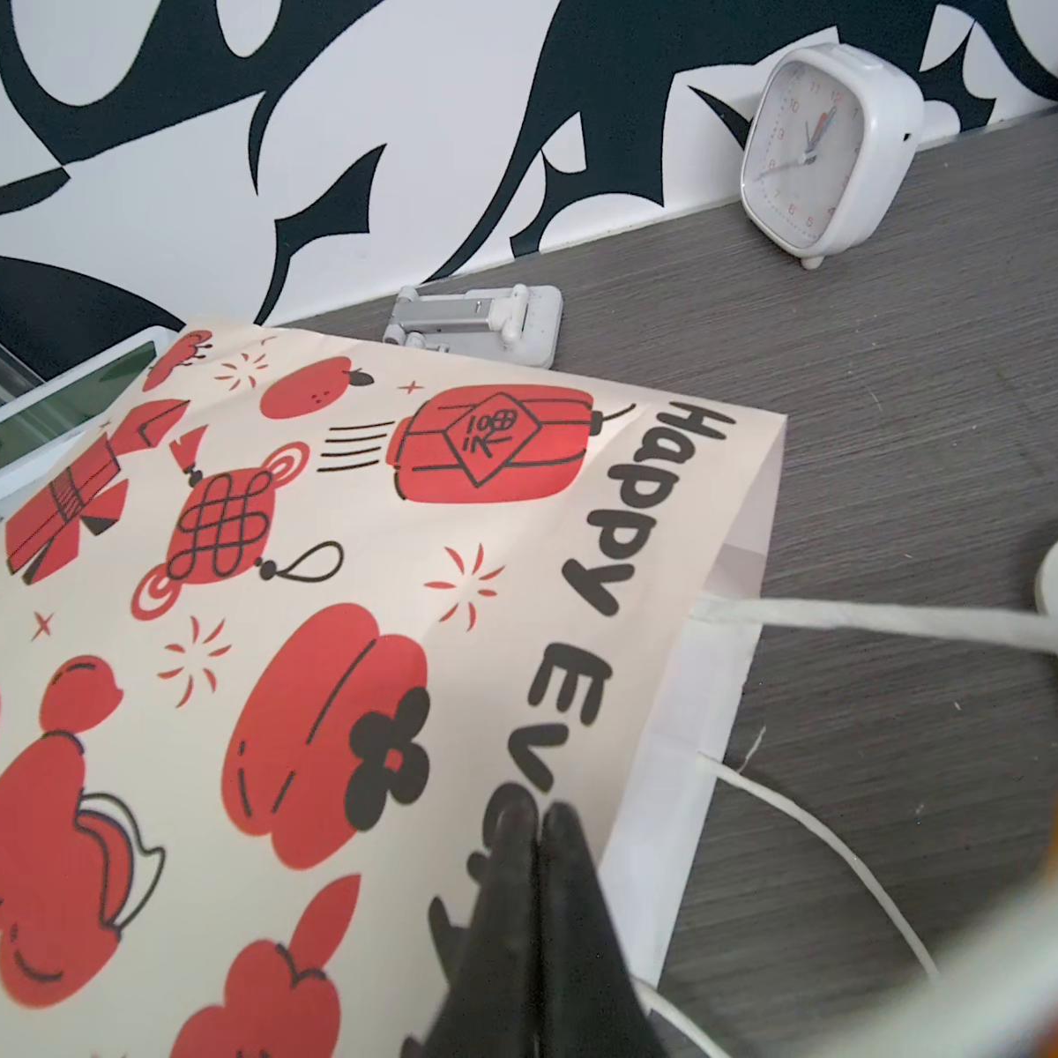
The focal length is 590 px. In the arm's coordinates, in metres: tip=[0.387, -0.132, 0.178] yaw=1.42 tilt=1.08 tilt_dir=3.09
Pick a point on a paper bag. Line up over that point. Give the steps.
Paper bag: at (321, 622)
Where the gripper would land: (606, 905)
Error right in the picture ≈ -0.058 m
Error up in the picture ≈ 0.052 m
Picture right, in the arm's axes = (cos(yaw), sin(yaw)) = (cos(1.42), sin(1.42)) = (0.150, 0.989)
Picture up, in the arm's axes = (-sin(yaw), cos(yaw)) = (-0.989, 0.150)
Move = error right × picture right + error up × picture up = -0.058 × (0.150, 0.989) + 0.052 × (-0.989, 0.150) = (-0.060, -0.050) m
Target = tip + move = (0.387, -0.132) + (-0.060, -0.050) = (0.327, -0.182) m
Distance to move = √((-0.060)² + (-0.050)²) = 0.078 m
Lined up before moving (within 0.02 m)? 0.078 ≥ 0.02, so no
